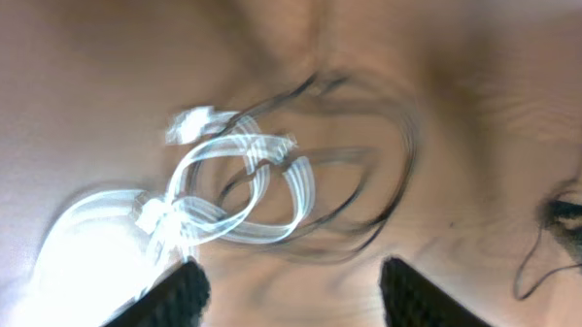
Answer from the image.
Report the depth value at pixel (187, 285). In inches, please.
3 in from the camera.
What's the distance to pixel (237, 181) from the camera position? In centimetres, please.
Maybe 27 cm.
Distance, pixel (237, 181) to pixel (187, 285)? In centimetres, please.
Around 19 cm.
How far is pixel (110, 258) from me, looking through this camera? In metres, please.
0.22 m or so.
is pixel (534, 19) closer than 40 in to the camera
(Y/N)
Y
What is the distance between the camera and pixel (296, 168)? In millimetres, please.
Looks like 294 mm.
